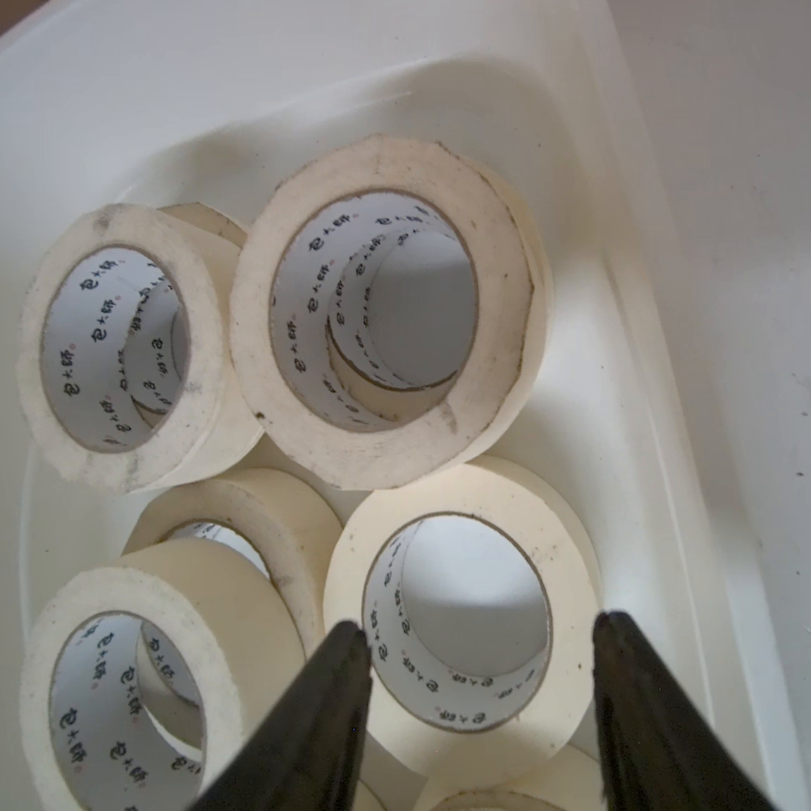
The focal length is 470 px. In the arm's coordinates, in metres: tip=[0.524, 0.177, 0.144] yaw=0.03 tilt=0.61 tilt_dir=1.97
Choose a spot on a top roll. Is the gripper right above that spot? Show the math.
Top roll: at (117, 330)
Where the gripper would land: (529, 544)
Gap right in the image ~ -0.204 m
Gap up in the image ~ 0.086 m
Image right, in the arm's axes = (cos(yaw), sin(yaw)) = (cos(0.03), sin(0.03)) = (1.000, 0.030)
Image up, in the arm's axes = (-sin(yaw), cos(yaw)) = (-0.030, 1.000)
Move = gap right * image right + gap up * image up = -0.204 * (1.000, 0.030) + 0.086 * (-0.030, 1.000) = (-0.207, 0.080) m
New position = tip + move = (0.524, 0.177) + (-0.207, 0.080) = (0.317, 0.257) m
Length of the move = sqrt((-0.207)**2 + 0.080**2) = 0.222 m
Lined up (within 0.02 m)? 0.222 >= 0.02, so no
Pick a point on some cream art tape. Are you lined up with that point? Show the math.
Cream art tape: at (394, 280)
Where the gripper would land: (529, 544)
Gap right in the image ~ -0.070 m
Gap up in the image ~ 0.111 m
Image right, in the arm's axes = (cos(yaw), sin(yaw)) = (cos(0.03), sin(0.03)) = (1.000, 0.030)
Image up, in the arm's axes = (-sin(yaw), cos(yaw)) = (-0.030, 1.000)
Move = gap right * image right + gap up * image up = -0.070 * (1.000, 0.030) + 0.111 * (-0.030, 1.000) = (-0.073, 0.109) m
New position = tip + move = (0.524, 0.177) + (-0.073, 0.109) = (0.451, 0.286) m
Length of the move = sqrt((-0.073)**2 + 0.109**2) = 0.131 m
Lined up (within 0.02 m)? 0.131 >= 0.02, so no
